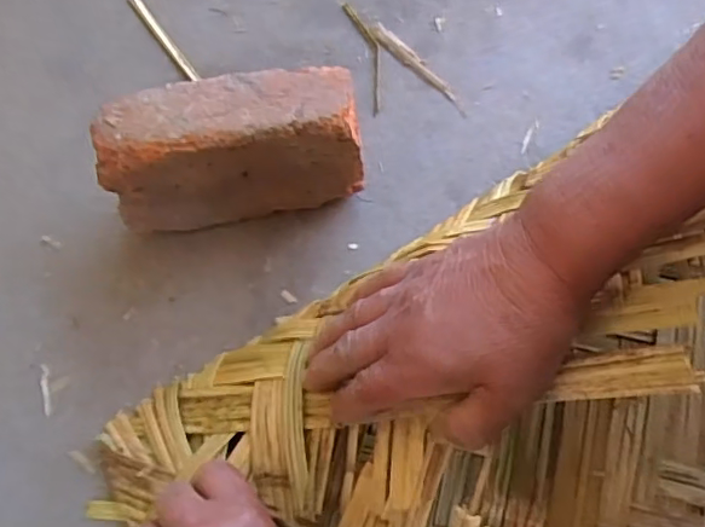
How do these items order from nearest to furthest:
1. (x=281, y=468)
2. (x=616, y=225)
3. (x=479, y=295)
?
(x=616, y=225), (x=479, y=295), (x=281, y=468)

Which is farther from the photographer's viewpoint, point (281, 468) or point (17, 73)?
point (17, 73)

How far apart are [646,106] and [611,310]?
101 millimetres

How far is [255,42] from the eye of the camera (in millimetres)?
537

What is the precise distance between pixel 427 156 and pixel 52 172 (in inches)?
10.69

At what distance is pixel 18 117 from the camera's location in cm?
52.0

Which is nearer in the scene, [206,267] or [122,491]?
[122,491]

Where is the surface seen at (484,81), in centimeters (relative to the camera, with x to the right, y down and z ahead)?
(9.8, -13.5, 50.9)

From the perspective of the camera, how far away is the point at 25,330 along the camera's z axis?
1.524 feet

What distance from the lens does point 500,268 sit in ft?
1.000

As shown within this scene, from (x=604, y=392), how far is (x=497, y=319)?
60 millimetres

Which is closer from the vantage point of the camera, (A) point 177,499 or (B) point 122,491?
(A) point 177,499

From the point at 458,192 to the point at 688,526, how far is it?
25.1 cm

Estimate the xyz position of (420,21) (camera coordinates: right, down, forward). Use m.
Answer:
(0.053, -0.188, 0.530)

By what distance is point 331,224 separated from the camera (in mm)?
478

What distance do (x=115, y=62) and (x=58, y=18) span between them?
0.062 metres

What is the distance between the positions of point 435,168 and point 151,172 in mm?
199

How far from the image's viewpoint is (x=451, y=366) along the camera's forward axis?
1.020 feet

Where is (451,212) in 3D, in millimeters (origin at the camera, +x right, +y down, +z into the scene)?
(69, -36, 480)

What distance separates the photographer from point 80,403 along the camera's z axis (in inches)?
17.63

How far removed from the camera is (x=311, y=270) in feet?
1.546

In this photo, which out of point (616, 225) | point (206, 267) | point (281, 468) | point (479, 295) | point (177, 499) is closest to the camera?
point (616, 225)

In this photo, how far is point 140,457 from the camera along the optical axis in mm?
425
